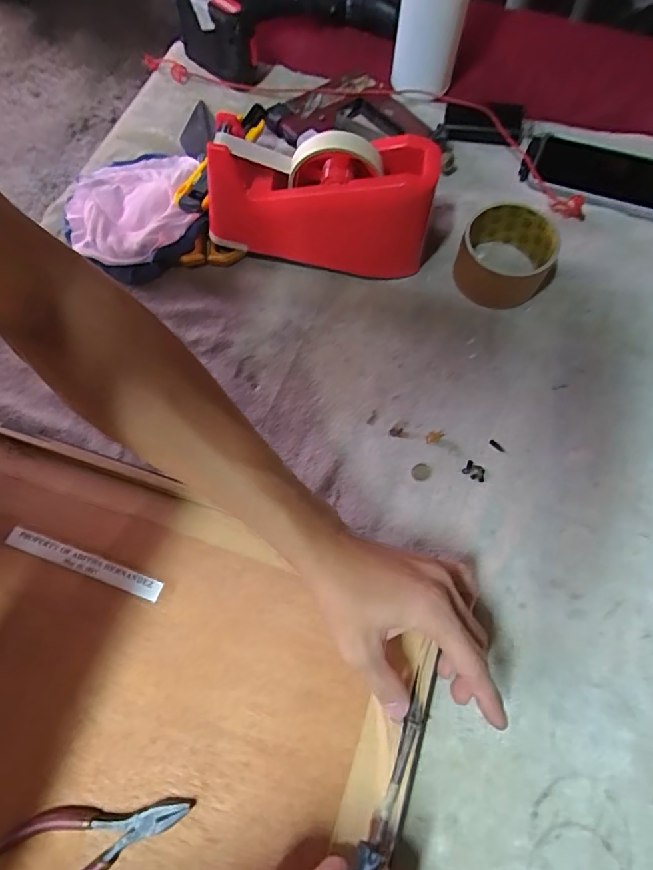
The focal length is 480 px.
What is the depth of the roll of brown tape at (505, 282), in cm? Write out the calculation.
Opposite edges: (455, 256), (558, 256)
Real span ≈ 9.5 cm
Span in the image = 558 - 455 = 103 px
Distance = focal length · real span / span in the image = 480 · 9.5 / 103 = 44.3 cm
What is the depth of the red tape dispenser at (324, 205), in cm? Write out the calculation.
Opposite edges: (207, 180), (433, 205)
Real span ≈ 20.7 cm
Span in the image = √((433 - 207)² + (205 - 180)²) = 227 px
Distance = focal length · real span / span in the image = 480 · 20.7 / 227 = 43.8 cm
